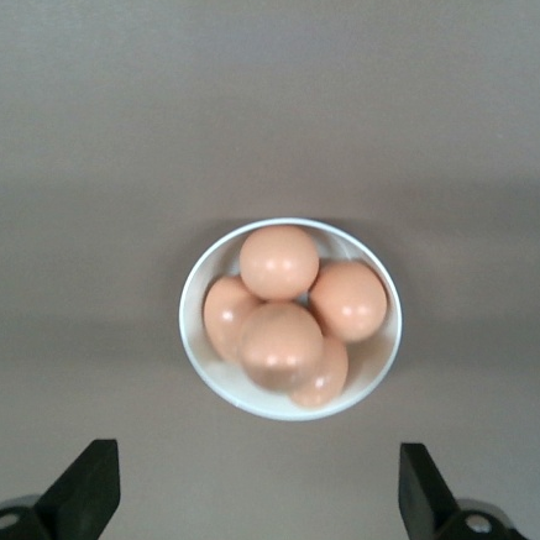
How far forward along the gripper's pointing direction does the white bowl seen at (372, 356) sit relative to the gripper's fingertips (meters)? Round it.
It's 0.11 m.
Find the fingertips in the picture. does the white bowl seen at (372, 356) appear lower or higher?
The white bowl seen at (372, 356) is higher in the picture.
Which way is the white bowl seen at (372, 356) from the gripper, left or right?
Right!
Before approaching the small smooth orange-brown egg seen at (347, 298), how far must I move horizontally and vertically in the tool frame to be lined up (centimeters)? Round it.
It's 4 cm right and 4 cm up in the gripper's frame.
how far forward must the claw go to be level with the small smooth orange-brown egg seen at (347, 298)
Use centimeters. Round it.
Still 9 cm.
